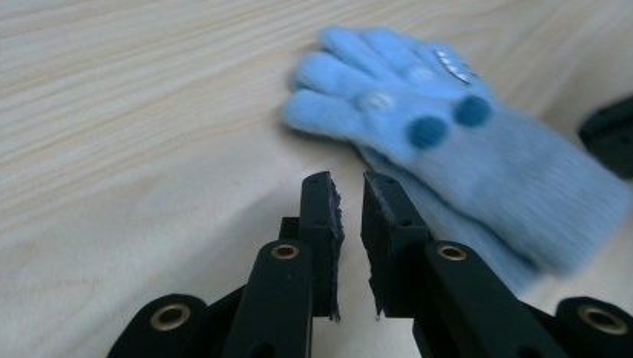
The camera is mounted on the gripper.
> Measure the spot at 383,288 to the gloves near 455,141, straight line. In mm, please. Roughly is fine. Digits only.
69
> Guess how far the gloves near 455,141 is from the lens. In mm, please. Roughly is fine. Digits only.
121
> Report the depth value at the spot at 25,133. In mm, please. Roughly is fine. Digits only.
117
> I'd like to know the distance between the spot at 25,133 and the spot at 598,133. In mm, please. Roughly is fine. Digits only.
219
